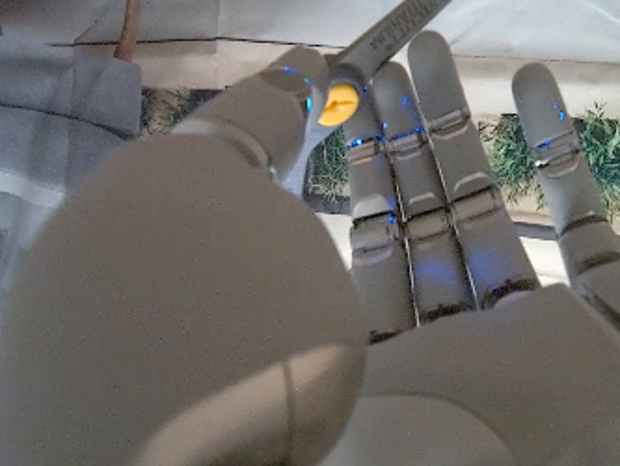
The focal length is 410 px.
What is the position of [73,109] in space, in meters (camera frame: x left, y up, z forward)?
(0.305, 0.153, 0.604)

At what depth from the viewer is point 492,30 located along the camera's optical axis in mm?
413

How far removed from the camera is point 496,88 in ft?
1.37

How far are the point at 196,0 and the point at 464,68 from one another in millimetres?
318

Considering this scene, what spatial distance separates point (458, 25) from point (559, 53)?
0.366 feet

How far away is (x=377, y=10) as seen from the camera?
43.3 centimetres

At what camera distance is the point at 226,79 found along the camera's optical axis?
490mm

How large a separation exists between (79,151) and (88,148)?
0.83 inches

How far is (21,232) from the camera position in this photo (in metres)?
0.67

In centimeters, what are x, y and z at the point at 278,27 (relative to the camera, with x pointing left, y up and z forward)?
(3.2, 21.2, 46.3)

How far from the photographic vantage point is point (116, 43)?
56.3 cm

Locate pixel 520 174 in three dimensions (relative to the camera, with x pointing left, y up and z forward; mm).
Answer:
(-236, 60, 428)

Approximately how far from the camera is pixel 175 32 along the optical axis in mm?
514

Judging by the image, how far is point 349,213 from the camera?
0.50 m

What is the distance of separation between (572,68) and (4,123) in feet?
2.42

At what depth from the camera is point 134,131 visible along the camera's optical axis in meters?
0.54

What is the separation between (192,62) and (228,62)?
45 millimetres
